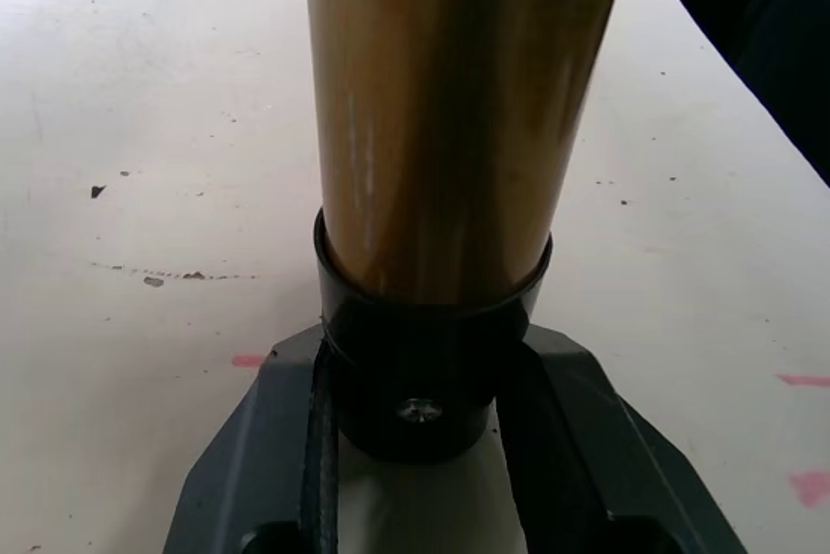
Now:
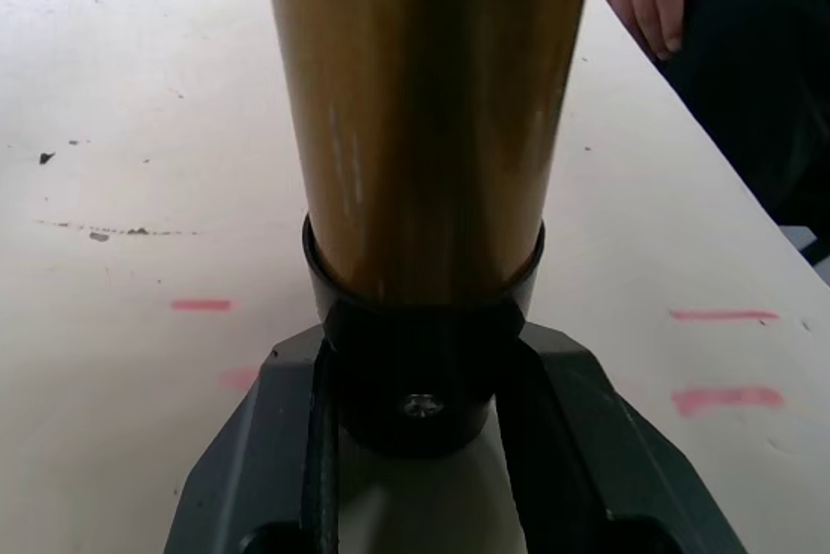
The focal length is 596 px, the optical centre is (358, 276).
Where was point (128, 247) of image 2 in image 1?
[183, 292]
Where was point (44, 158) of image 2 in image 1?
[95, 192]
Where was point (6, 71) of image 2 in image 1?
[56, 93]
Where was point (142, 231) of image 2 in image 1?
[198, 275]
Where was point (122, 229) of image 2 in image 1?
[177, 273]
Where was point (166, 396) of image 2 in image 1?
hidden
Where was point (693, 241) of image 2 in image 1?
[799, 289]
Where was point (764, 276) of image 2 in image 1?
out of view
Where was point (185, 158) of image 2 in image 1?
[240, 191]
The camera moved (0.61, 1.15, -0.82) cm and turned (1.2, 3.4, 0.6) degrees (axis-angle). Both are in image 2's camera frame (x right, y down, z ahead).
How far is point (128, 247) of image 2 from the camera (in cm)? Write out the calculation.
In image 1: (183, 292)
Lens distortion: small
Corrected for the turn = (183, 292) rotated by (-1.2, -3.4, -0.6) degrees = (144, 307)
Shift in y = 307 - 247 = 60 px
Pixels from centre = 307 - 276 = 31 px
Depth = (focal length · move down - pixels from centre · move ahead) / shift = (596 · 1.15 - 31 · (-0.82)) / 60 = (685.4 - (-25.42)) / 60 = 710.82 / 60 = 11.8 cm
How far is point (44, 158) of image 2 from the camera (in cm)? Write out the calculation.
In image 1: (95, 192)
Lens distortion: small
Corrected for the turn = (95, 192) rotated by (-1.2, -3.4, -0.6) degrees = (52, 205)
Shift in y = 205 - 158 = 47 px
Pixels from centre = 205 - 276 = -71 px
Depth = (focal length · move down - pixels from centre · move ahead) / shift = (596 · 1.15 - (-71) · (-0.82)) / 47 = (685.4 - 58.22) / 47 = 627.18 / 47 = 13.3 cm
